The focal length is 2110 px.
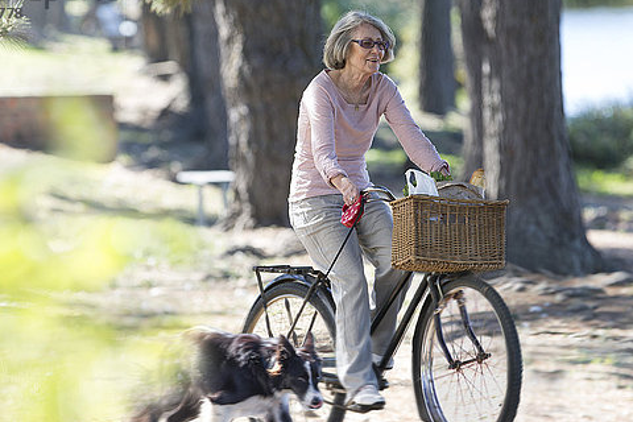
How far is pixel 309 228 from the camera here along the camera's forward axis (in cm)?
851

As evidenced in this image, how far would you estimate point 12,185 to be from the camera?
4025mm

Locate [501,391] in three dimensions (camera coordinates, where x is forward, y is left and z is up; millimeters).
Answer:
(8099, -713, -692)

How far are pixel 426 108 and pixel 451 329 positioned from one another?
1348 inches

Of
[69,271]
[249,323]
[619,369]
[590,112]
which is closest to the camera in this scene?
[69,271]

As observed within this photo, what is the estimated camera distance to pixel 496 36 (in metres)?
18.5

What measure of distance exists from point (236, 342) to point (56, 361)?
298cm

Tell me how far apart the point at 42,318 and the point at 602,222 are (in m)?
24.3

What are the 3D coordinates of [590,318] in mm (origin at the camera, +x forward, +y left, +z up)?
(15517, -2016, -792)

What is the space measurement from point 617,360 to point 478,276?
5654mm

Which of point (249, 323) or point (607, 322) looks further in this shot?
point (607, 322)

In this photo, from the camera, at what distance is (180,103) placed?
122 feet

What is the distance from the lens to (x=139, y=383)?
7970mm

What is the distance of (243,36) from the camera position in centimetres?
2086

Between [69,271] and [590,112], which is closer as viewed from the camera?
[69,271]

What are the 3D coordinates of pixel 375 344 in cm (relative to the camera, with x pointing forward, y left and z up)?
(881, -25, -56)

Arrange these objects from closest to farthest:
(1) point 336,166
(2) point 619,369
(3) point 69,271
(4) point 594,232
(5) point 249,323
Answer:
1. (3) point 69,271
2. (1) point 336,166
3. (5) point 249,323
4. (2) point 619,369
5. (4) point 594,232

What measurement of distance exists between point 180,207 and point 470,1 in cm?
452

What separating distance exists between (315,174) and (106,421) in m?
1.99

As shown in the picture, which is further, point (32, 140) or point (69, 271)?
point (32, 140)

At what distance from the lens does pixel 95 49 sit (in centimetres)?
5711

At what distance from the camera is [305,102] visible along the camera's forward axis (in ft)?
27.1

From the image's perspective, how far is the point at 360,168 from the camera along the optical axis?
8.45 m
